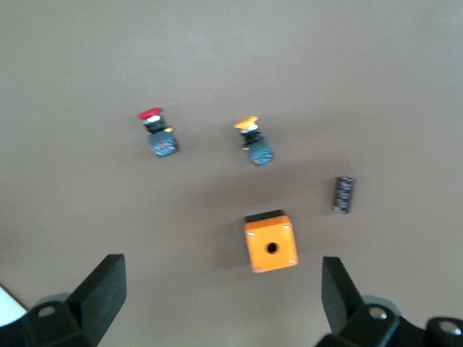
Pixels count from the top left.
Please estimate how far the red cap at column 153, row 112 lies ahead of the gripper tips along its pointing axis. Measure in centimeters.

38.8

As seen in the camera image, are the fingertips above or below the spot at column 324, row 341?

above

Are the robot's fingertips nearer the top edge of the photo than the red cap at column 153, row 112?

no

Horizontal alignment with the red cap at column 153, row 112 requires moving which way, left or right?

left

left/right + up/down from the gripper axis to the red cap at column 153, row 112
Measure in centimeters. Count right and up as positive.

-13.9, 6.6

